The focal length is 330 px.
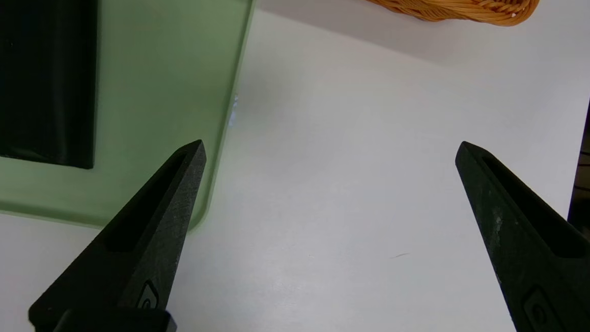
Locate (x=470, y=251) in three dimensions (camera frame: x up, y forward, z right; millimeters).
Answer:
(-93, 353, 190)

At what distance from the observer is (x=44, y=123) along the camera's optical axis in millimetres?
253

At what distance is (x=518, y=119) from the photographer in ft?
1.210

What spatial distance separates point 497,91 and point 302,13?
23.3cm

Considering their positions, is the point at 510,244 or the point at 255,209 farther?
the point at 255,209

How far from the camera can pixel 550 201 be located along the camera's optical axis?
376 mm

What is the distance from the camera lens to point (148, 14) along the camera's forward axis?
0.295 meters

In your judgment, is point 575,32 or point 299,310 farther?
point 575,32

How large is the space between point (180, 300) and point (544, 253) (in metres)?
0.295

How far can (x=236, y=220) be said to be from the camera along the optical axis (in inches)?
12.10

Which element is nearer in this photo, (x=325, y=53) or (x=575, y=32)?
(x=325, y=53)

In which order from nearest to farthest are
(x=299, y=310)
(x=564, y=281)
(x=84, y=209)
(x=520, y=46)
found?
(x=564, y=281) → (x=84, y=209) → (x=299, y=310) → (x=520, y=46)

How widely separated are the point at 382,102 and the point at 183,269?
0.824 feet

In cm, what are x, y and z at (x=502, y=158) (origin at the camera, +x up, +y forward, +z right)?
(0.9, 36.4, 23.2)

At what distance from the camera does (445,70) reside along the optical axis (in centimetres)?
35.2

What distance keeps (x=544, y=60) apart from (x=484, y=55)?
0.081 m

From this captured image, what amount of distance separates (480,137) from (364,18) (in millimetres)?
181

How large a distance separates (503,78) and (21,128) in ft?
1.524

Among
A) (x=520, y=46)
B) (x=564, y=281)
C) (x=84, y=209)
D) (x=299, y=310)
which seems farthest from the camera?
(x=520, y=46)

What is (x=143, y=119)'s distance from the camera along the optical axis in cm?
29.3

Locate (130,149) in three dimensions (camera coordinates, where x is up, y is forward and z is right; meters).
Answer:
(0.014, 0.291, -0.144)

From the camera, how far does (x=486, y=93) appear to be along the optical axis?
361 millimetres

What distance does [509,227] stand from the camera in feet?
0.263
